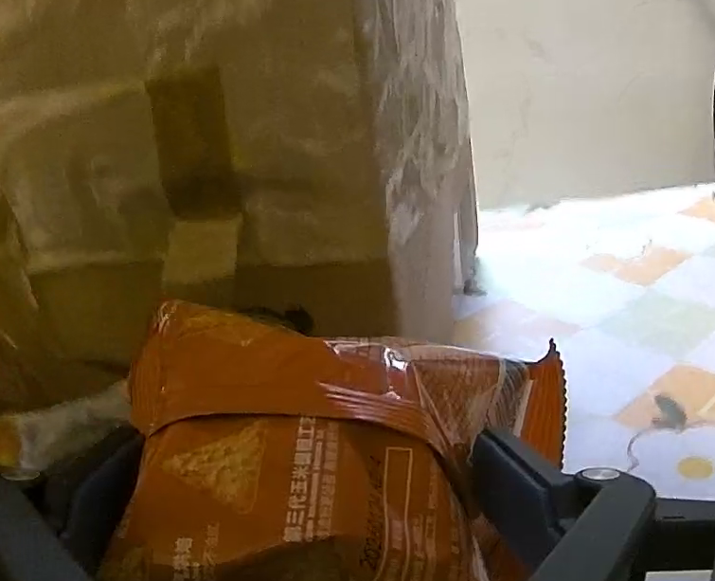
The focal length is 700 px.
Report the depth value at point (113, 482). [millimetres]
Depth: 108 mm.
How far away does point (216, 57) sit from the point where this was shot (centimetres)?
About 21.6 cm from the camera.
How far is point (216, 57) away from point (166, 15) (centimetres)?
About 2.3 cm, straight-line.
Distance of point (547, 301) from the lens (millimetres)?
Depth: 369 mm.
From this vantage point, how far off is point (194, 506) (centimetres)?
It's 10.5 cm away.
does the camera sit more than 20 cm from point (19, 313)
yes
